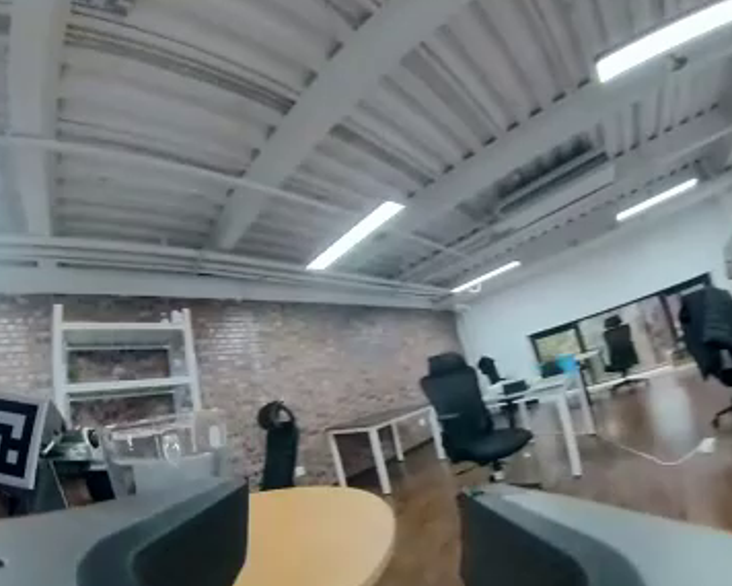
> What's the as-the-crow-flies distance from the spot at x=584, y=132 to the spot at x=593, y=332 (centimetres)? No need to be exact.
321cm
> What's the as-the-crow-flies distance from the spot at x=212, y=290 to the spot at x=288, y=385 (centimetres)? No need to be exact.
134cm
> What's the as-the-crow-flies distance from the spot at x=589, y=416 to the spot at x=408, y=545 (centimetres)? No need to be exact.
245cm
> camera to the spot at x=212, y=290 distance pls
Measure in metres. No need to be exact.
3.11m
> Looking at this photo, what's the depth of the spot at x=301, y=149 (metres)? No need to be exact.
1.97m
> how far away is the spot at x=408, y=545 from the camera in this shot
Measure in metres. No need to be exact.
1.60m
